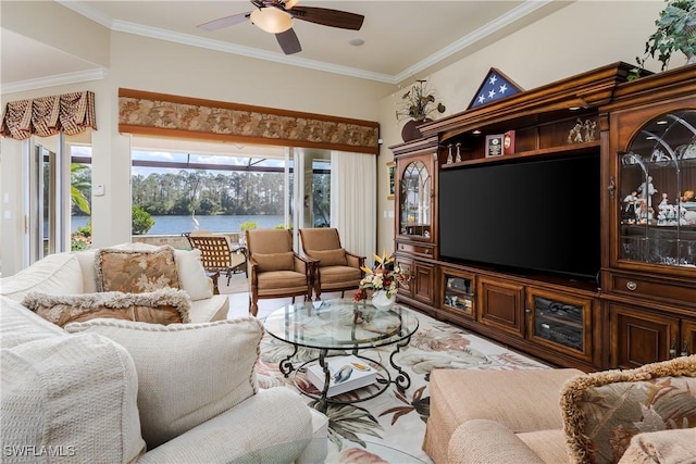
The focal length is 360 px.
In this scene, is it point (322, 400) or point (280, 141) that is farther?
point (280, 141)

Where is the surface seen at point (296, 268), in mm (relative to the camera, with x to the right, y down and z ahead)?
(-658, 471, 4609)

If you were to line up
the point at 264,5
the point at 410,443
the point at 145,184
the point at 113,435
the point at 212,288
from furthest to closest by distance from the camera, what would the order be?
the point at 145,184
the point at 212,288
the point at 264,5
the point at 410,443
the point at 113,435

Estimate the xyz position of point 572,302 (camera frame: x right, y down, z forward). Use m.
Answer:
(1.66, 0.52, 2.67)

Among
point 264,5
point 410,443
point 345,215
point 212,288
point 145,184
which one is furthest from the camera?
point 145,184

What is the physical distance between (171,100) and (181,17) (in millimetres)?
926

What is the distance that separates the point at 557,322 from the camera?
2816mm

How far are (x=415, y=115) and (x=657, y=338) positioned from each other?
10.9 feet

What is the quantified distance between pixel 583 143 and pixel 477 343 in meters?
1.88

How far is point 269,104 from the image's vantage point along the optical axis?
504cm

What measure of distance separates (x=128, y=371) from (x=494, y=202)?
329 centimetres

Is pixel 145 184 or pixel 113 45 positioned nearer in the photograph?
pixel 113 45

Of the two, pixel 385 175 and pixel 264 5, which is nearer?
pixel 264 5

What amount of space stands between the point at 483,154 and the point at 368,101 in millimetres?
2441

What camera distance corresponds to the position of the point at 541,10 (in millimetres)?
3584

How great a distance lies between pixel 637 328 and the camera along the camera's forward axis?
2299 millimetres

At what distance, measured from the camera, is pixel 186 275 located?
2885mm

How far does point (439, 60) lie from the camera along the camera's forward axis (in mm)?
4836

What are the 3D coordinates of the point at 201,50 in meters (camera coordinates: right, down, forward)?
(-1.87, -2.32, 4.62)

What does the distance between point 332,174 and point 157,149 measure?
4.12m

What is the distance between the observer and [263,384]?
159cm

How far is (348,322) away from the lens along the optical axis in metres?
2.60

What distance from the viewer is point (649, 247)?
90.9 inches
